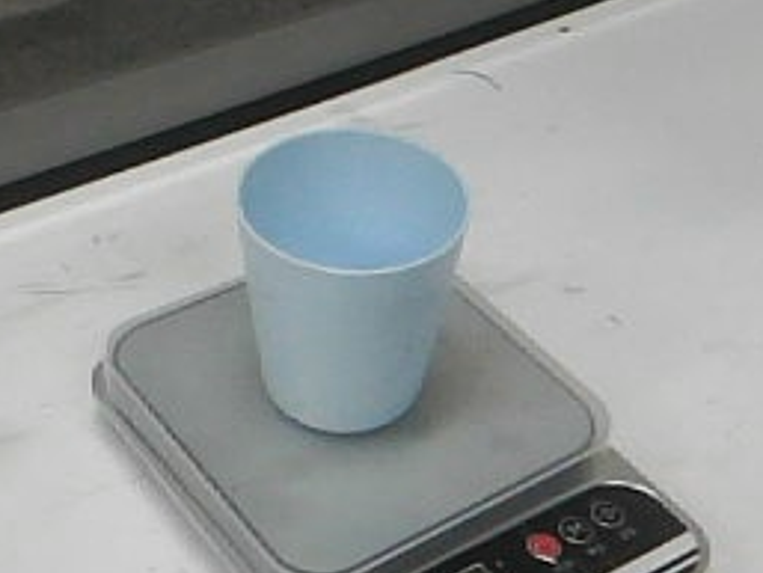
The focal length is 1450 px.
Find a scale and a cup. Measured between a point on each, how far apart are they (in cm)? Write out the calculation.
Scale: at (446, 553), depth ≈ 48.3 cm
Cup: at (354, 215), depth ≈ 49.9 cm
Difference across the image ≈ 11.9 cm
Depth difference = 49.9 − 48.3 = 1.6 cm
Total distance = √(difference across the image² + depth difference²) = √(11.9² + 1.6²) = 12.0 cm
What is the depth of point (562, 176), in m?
0.689
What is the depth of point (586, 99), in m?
0.737
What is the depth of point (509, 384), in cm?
52.6
